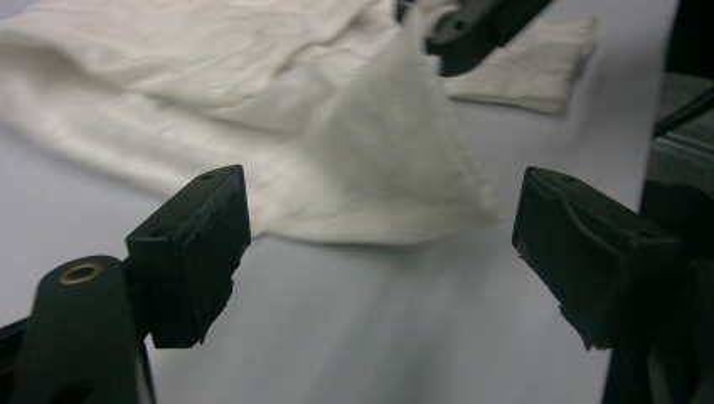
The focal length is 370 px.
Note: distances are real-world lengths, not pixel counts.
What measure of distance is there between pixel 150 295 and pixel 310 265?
0.089 meters

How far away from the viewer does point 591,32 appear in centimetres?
24.5

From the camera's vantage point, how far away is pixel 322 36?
0.776 ft

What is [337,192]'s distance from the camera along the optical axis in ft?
0.489

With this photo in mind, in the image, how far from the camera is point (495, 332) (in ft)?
0.440

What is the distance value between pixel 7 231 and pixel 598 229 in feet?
0.765

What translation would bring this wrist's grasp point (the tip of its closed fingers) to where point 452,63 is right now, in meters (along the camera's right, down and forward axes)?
(0.026, -0.041, 0.012)

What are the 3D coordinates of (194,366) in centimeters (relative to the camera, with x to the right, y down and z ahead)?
(-5.9, 5.9, 13.2)

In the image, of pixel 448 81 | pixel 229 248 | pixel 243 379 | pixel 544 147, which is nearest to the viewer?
pixel 229 248

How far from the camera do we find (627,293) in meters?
0.064

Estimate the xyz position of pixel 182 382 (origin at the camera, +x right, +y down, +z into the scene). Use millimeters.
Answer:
(-62, 64, 128)

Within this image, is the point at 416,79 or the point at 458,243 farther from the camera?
the point at 458,243

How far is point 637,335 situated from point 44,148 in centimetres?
26.8

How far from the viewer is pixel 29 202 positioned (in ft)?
0.589

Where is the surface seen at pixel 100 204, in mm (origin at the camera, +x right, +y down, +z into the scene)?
(-125, 1, 177)

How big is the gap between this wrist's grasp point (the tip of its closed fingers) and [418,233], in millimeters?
45

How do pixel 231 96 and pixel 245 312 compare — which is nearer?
pixel 245 312

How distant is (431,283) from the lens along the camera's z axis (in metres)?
0.146

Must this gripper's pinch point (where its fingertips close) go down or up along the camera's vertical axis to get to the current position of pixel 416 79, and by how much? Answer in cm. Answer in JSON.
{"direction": "up", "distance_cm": 3.1}

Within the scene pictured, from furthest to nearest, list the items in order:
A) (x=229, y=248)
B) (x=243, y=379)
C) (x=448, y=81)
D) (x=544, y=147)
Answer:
(x=448, y=81) → (x=544, y=147) → (x=243, y=379) → (x=229, y=248)

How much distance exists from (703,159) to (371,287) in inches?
48.19

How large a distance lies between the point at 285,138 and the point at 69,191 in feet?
0.366

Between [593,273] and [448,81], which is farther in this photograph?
[448,81]

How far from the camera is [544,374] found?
125 millimetres

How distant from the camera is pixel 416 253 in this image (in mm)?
154

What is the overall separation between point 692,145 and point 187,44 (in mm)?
1267

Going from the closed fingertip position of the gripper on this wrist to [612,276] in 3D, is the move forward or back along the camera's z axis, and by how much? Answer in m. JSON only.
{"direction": "back", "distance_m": 0.042}
